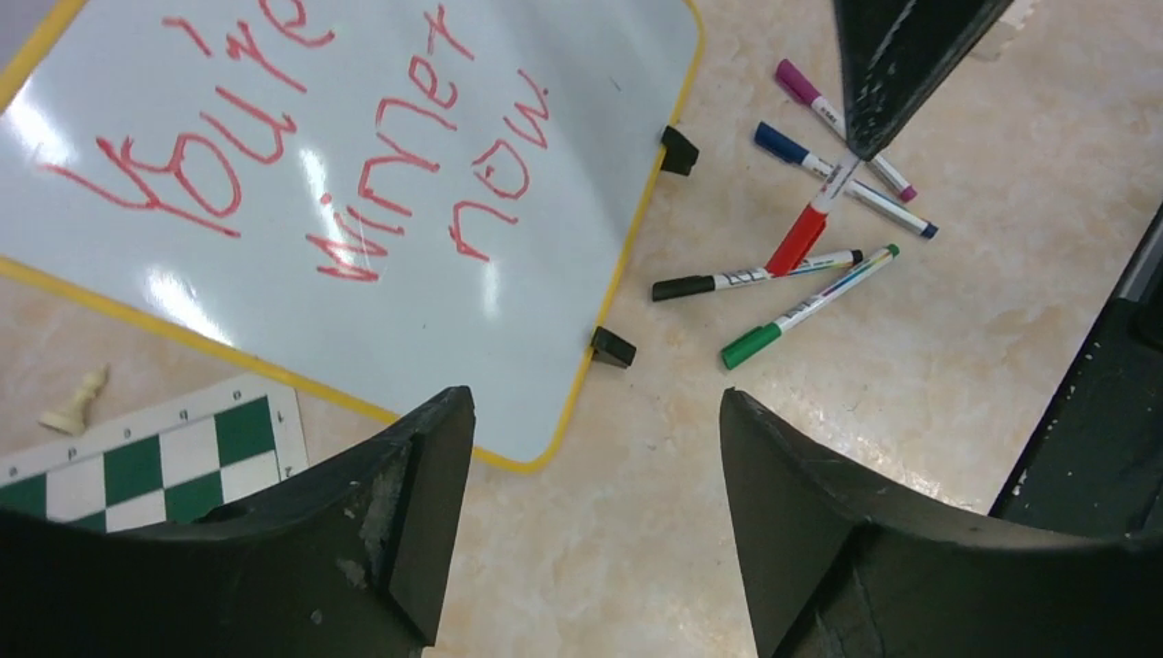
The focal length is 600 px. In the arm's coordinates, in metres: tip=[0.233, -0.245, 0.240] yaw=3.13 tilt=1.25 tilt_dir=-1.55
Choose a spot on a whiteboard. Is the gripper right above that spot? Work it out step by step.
Whiteboard: pixel (361, 218)
Going straight down, the gripper lands at: (622, 500)
Gap right in the picture ≈ -0.114 m
Gap up in the picture ≈ 0.112 m
Picture right, in the arm's axes = (cos(yaw), sin(yaw)) = (cos(3.13), sin(3.13)) = (-1.000, 0.012)
Picture up, in the arm's axes = (-sin(yaw), cos(yaw)) = (-0.012, -1.000)
Move = gap right × picture right + gap up × picture up = -0.114 × (-1.000, 0.012) + 0.112 × (-0.012, -1.000) = (0.113, -0.113) m
Goal = tip + move = (0.233, -0.245) + (0.113, -0.113) = (0.346, -0.358) m
Distance to move = √(0.113² + (-0.113)²) = 0.160 m
Lined up (within 0.02 m)? 0.160 ≥ 0.02, so no
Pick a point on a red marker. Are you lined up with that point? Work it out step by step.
Red marker: pixel (805, 232)
Going straight down, the gripper lands at: (622, 500)
Gap right in the picture ≈ 0.095 m
Gap up in the picture ≈ 0.112 m
Picture right, in the arm's axes = (cos(yaw), sin(yaw)) = (cos(3.13), sin(3.13)) = (-1.000, 0.012)
Picture up, in the arm's axes = (-sin(yaw), cos(yaw)) = (-0.012, -1.000)
Move = gap right × picture right + gap up × picture up = 0.095 × (-1.000, 0.012) + 0.112 × (-0.012, -1.000) = (-0.096, -0.111) m
Goal = tip + move = (0.233, -0.245) + (-0.096, -0.111) = (0.137, -0.356) m
Distance to move = √((-0.096)² + (-0.111)²) = 0.147 m
Lined up (within 0.02 m)? 0.147 ≥ 0.02, so no
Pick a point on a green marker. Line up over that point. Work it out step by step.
Green marker: pixel (761, 336)
Going straight down, the gripper lands at: (622, 500)
Gap right in the picture ≈ 0.090 m
Gap up in the picture ≈ 0.097 m
Picture right, in the arm's axes = (cos(yaw), sin(yaw)) = (cos(3.13), sin(3.13)) = (-1.000, 0.012)
Picture up, in the arm's axes = (-sin(yaw), cos(yaw)) = (-0.012, -1.000)
Move = gap right × picture right + gap up × picture up = 0.090 × (-1.000, 0.012) + 0.097 × (-0.012, -1.000) = (-0.091, -0.096) m
Goal = tip + move = (0.233, -0.245) + (-0.091, -0.096) = (0.142, -0.341) m
Distance to move = √((-0.091)² + (-0.096)²) = 0.132 m
Lined up before moving (within 0.02 m)? 0.132 ≥ 0.02, so no
